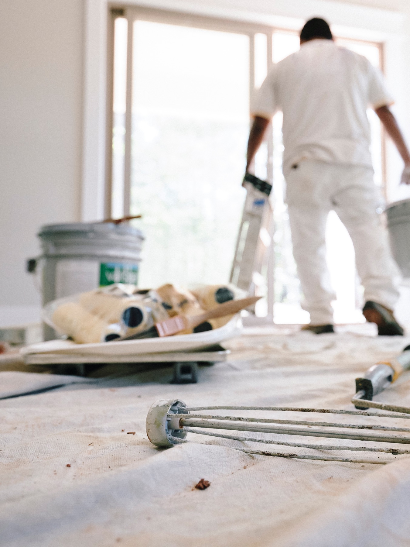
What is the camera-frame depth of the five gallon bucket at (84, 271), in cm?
152.1
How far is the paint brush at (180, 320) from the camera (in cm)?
106.8
